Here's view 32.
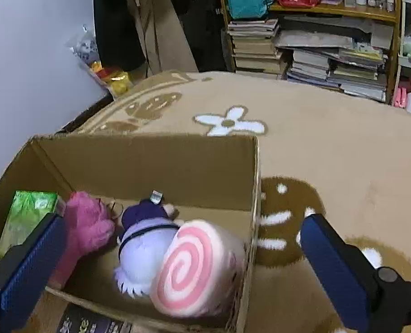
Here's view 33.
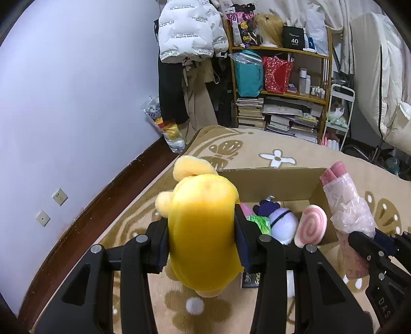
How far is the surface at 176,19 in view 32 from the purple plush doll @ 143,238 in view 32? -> Estimated: 39.5 inches.
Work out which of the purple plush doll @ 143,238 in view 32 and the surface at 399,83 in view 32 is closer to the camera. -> Going with the purple plush doll @ 143,238 in view 32.
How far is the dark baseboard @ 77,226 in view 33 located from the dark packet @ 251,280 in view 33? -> Just about 44.8 inches.
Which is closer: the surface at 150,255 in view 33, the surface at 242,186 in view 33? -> the surface at 150,255 in view 33
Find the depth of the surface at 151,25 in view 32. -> Depth: 39.8 inches.
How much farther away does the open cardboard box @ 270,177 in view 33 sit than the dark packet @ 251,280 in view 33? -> 2.4 inches.
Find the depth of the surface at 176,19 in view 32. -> Its depth is about 39.2 inches.
